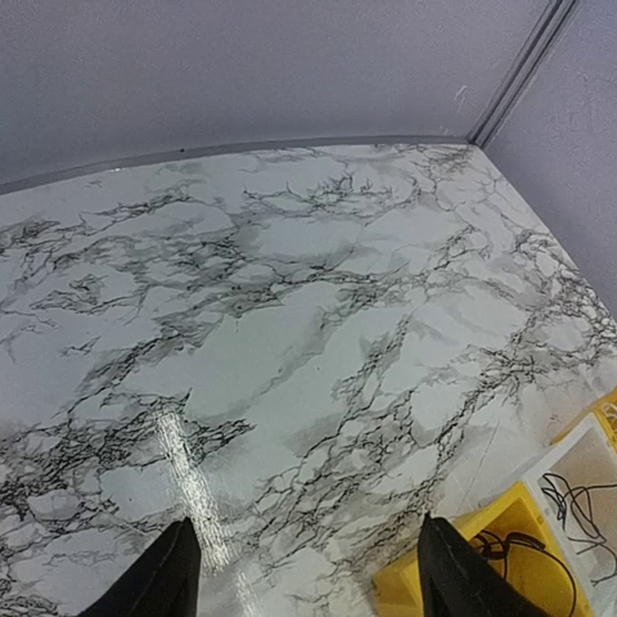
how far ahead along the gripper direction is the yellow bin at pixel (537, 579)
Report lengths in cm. 8.8
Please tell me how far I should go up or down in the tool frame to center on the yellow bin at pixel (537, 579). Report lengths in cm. down 20.1
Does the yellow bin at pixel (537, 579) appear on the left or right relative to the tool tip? right
